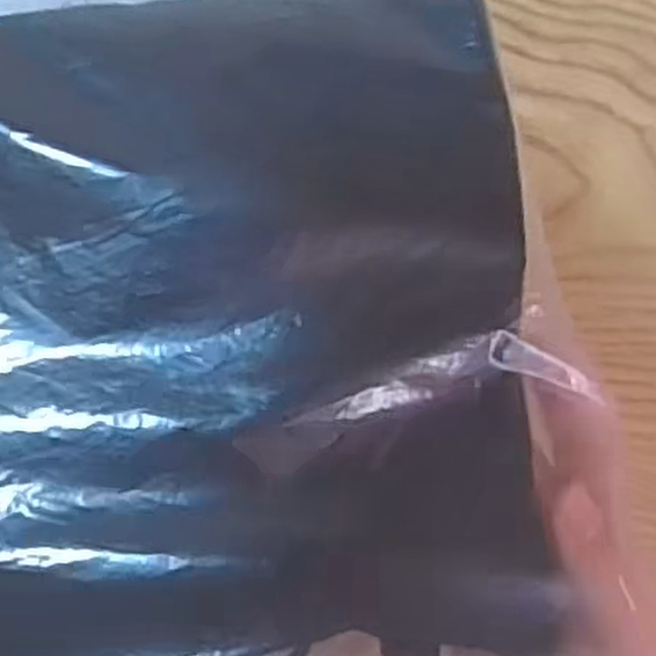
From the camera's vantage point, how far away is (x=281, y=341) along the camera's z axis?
27.8 cm

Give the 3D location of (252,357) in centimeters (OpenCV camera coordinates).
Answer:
(-2.4, 0.8, 27.7)

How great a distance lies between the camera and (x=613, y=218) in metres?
0.378

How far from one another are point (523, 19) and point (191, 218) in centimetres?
16.7

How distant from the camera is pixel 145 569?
276 mm

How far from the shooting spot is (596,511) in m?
0.303

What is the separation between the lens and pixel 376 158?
0.276 metres

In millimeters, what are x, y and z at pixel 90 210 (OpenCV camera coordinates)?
(-69, -34, 258)

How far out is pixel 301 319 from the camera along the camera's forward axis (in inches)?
10.98

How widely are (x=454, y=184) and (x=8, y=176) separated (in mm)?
132

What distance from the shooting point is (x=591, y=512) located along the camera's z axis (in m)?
0.302

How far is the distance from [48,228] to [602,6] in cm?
23.1

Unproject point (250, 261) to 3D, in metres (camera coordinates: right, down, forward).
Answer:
(-0.024, -0.020, 0.273)

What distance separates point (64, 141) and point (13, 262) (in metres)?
0.039

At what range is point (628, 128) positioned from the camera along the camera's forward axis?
373mm

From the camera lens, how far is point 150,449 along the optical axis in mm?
274
